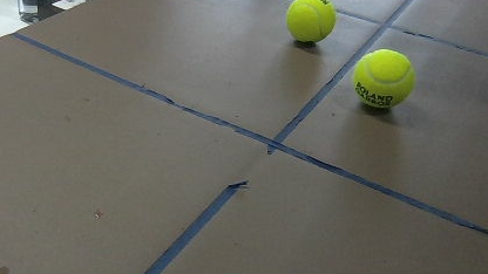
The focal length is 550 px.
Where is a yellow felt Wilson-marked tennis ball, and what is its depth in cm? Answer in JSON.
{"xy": [385, 73], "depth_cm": 61.2}
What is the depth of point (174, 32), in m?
0.777
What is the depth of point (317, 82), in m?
0.688
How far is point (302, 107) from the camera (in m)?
0.639
